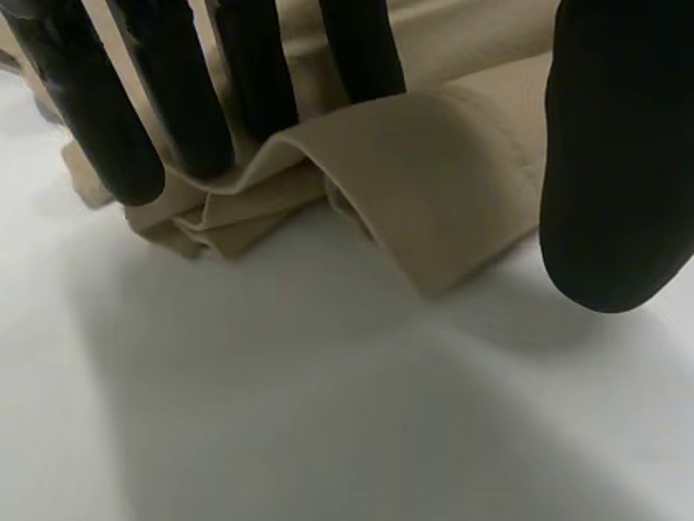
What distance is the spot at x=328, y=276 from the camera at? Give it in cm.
Roughly 26.8 centimetres

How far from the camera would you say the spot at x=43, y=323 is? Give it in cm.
Roughly 27.8 centimetres

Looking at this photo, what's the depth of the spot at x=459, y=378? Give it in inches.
Roughly 8.9 inches

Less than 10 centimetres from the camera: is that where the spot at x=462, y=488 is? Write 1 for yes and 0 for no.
0

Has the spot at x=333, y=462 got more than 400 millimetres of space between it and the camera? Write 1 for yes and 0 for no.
0

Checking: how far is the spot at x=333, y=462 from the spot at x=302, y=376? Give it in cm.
Roughly 3.6 centimetres

